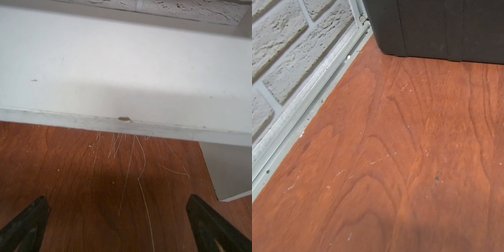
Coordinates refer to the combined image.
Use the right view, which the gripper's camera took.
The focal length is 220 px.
1. Is the surface at column 260, row 184 more in the foreground than the surface at column 364, row 30? True or false?
true
2. Looking at this photo, would you say the surface at column 312, row 132 is nearer to the camera than the surface at column 375, row 64? True or false?
true
3. For this image, determine the depth of the surface at column 331, row 113. (in cm) Leave out the unit.
26.1
4. Roughly how far is the surface at column 375, row 64 from the surface at column 369, row 106 in the actual scene? (in cm) Leave out the unit.
6.8
